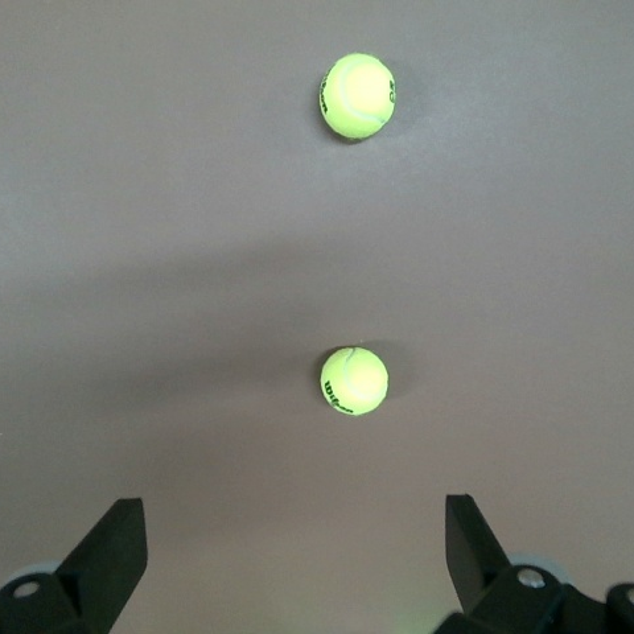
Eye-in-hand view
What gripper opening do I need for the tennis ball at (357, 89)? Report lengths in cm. 6.5 centimetres.
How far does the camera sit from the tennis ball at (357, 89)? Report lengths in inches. 16.7 inches.
